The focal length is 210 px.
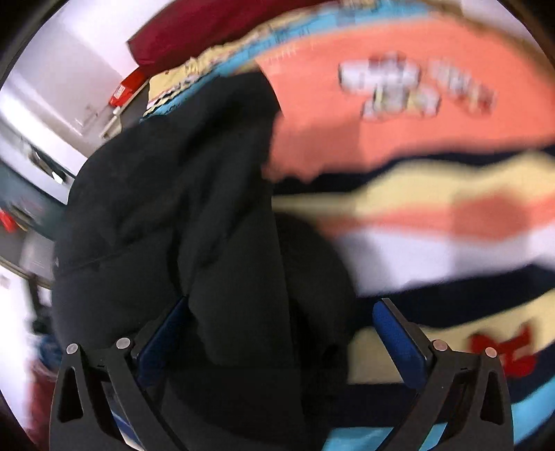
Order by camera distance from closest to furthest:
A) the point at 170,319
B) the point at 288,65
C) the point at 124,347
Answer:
1. the point at 124,347
2. the point at 170,319
3. the point at 288,65

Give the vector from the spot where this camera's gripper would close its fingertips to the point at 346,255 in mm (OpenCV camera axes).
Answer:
(42, -24, 9)

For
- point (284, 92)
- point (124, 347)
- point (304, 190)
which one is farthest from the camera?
point (284, 92)

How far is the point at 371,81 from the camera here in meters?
0.23

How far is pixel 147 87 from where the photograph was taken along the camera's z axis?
938 millimetres

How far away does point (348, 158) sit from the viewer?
0.19m

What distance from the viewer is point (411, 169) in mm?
137

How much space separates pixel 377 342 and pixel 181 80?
1294 mm

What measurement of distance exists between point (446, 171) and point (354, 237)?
0.09 metres

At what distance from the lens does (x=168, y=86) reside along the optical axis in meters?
0.85

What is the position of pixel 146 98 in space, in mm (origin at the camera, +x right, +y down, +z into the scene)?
(-882, -898, 966)

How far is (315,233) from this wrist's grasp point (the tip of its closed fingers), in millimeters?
46

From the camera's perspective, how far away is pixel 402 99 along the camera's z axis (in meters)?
0.19

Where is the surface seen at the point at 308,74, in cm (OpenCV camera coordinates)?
(4.9, -30.1, 31.0)

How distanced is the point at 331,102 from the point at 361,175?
0.506 feet

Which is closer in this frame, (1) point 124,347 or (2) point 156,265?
(1) point 124,347

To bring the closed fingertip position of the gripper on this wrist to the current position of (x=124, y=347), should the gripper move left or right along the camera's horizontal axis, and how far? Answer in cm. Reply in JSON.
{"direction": "left", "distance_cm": 6.0}

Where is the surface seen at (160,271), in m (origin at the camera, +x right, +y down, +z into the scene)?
(-0.076, 0.022, 0.117)

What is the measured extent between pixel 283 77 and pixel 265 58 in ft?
0.75

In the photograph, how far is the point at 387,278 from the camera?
0.12m

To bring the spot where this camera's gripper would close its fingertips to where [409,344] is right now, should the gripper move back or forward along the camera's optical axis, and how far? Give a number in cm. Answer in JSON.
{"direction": "back", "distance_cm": 6.6}

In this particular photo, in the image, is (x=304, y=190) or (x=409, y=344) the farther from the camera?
(x=304, y=190)

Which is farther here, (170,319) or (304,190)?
(304,190)

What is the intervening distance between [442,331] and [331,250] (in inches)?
3.64

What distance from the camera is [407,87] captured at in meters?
0.20

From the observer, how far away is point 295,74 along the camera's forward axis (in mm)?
330

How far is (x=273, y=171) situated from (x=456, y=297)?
20.2 centimetres
